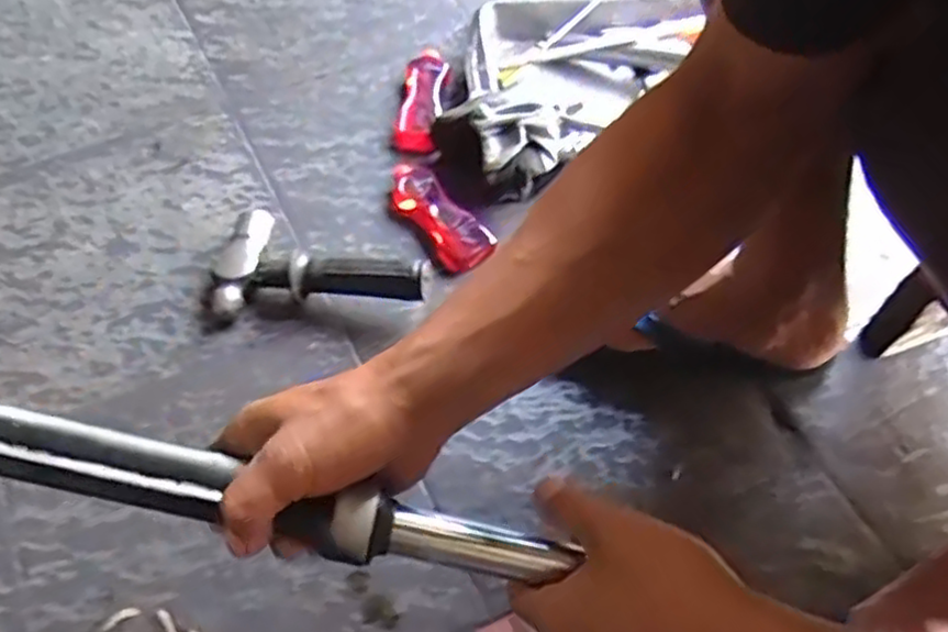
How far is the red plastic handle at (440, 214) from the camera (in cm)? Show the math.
Edges: (393, 167), (483, 260)
True size across the line of sight ≈ 12.4 cm
Size in the image = sqrt((483 - 393)^2 + (260 - 167)^2) = 129 px
Focal length ≈ 750 px
Distance from the camera = focal length * true size / size in the image = 750 * 12.4 / 129 = 72.1 cm
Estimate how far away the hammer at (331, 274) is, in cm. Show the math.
Edges: (209, 289), (429, 267)
True size across the line of sight ≈ 19.8 cm
Size in the image = sqrt((429 - 209)^2 + (289 - 267)^2) = 221 px
Distance from the camera = focal length * true size / size in the image = 750 * 19.8 / 221 = 67.2 cm
